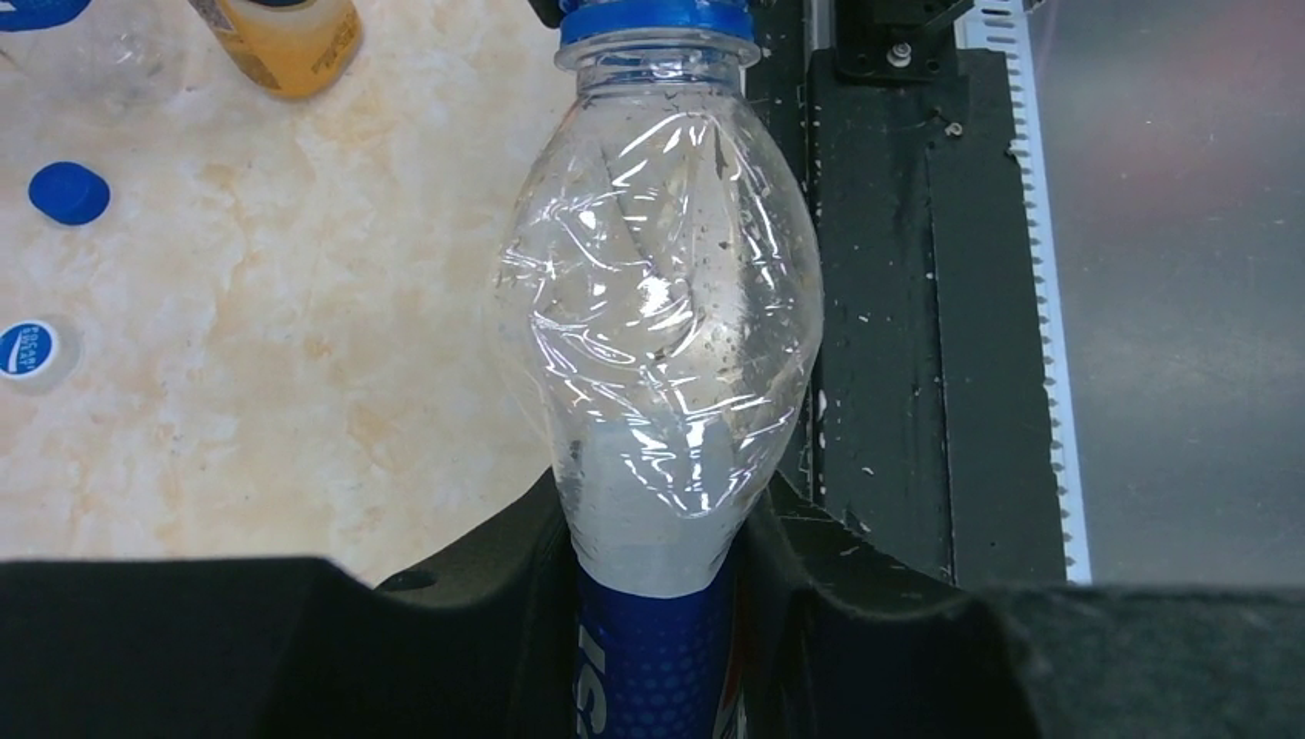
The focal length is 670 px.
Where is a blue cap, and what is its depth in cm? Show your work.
Location: (65, 191)
Edge pixels: (53, 219), (84, 168)
Span in the image = sqrt((84 - 53)^2 + (219 - 168)^2) = 60 px
Real span ≈ 2.9 cm
Depth = focal length * real span / span in the image = 670 * 2.9 / 60 = 32.4 cm
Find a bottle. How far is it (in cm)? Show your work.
Location: (654, 314)
Edge pixels: (514, 369), (810, 369)
Span in the image = 810 - 514 = 296 px
Real span ≈ 4.3 cm
Depth = focal length * real span / span in the image = 670 * 4.3 / 296 = 9.7 cm
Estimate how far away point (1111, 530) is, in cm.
31.7
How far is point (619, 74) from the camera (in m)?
0.10
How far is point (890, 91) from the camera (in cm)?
37.5
